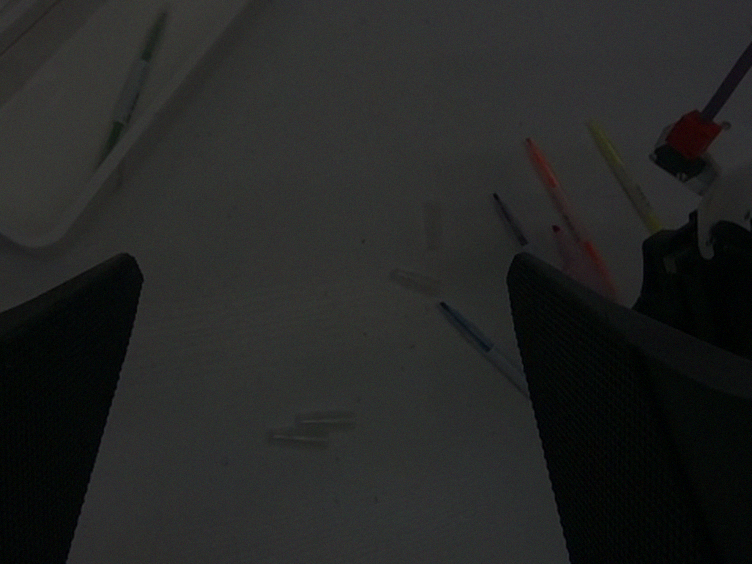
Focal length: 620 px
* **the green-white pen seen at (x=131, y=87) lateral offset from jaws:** Left: 13 cm
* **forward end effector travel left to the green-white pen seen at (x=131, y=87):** 23 cm
